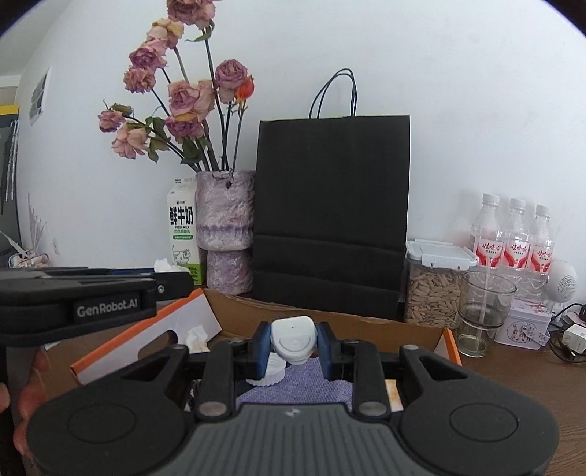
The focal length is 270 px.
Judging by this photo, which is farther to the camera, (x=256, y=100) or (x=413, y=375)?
(x=256, y=100)

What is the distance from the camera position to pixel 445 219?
44.6cm

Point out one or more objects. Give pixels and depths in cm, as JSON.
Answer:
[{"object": "small white plastic case", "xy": [294, 338], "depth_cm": 13.1}, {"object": "purple knitted cloth", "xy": [304, 380], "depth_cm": 22.5}, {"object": "tissue", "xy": [197, 338], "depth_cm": 32.1}]

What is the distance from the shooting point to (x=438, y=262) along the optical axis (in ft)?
1.180

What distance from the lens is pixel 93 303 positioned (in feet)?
0.274

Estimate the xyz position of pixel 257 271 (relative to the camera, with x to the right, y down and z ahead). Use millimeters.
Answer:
(-66, 12, 484)

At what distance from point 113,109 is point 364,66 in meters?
0.530

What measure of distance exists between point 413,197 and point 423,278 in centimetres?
16.5

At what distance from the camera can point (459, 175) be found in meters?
0.414

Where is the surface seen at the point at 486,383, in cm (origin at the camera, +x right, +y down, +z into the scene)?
(5.3, 3.3, 5.6)

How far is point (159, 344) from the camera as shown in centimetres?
28.6

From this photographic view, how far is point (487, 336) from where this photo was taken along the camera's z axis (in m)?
0.306

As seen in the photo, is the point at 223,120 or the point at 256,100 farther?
the point at 256,100

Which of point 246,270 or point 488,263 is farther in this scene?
point 246,270

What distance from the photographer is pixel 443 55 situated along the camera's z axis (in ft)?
1.142

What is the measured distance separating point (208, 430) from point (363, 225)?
380mm

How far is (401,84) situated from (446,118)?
0.349 feet

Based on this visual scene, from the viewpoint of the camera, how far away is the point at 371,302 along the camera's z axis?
0.419 meters
